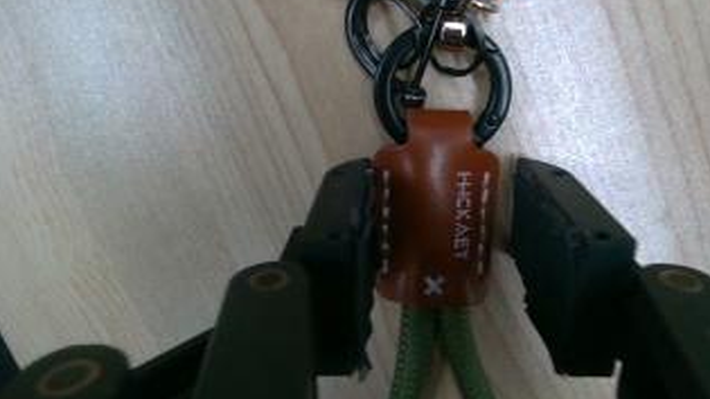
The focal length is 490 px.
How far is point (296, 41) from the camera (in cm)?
10.4
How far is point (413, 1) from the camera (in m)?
0.096
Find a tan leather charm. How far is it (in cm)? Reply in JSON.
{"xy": [433, 174], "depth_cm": 8.3}
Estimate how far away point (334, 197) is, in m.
0.079
